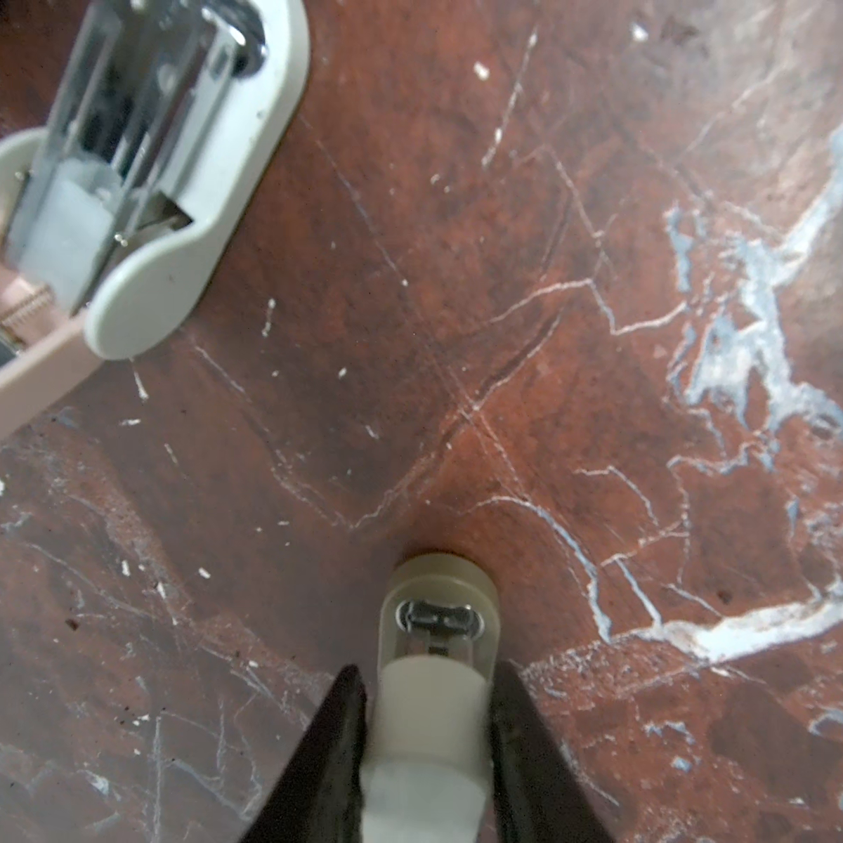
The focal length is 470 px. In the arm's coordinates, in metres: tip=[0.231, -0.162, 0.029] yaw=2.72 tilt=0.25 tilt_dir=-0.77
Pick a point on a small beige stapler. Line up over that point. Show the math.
Small beige stapler: pixel (438, 613)
Where the gripper would land: (424, 693)
Error right in the image ~ 0.000 m
Error up in the image ~ 0.010 m
Image right, in the arm's axes = (cos(yaw), sin(yaw)) = (cos(2.72), sin(2.72)) = (-0.912, 0.409)
Image up, in the arm's axes = (-sin(yaw), cos(yaw)) = (-0.409, -0.912)
Move = error right * image right + error up * image up = 0.000 * (-0.912, 0.409) + 0.010 * (-0.409, -0.912) = (-0.004, -0.009) m
Target = tip + move = (0.231, -0.162) + (-0.004, -0.009) = (0.227, -0.171) m
Length of the move = sqrt((-0.004)**2 + (-0.009)**2) = 0.010 m
Lined up before the move (within 0.02 m)? 0.010 < 0.02, so yes
